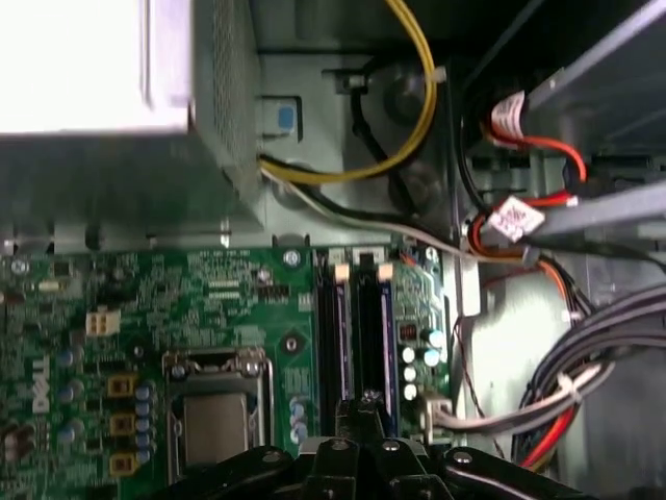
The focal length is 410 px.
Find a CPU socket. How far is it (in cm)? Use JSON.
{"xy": [219, 388], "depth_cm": 20.0}
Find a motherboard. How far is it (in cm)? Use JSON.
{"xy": [151, 365], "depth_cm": 20.3}
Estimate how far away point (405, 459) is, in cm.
9.9
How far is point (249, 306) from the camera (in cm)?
20.8
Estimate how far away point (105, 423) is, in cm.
19.9
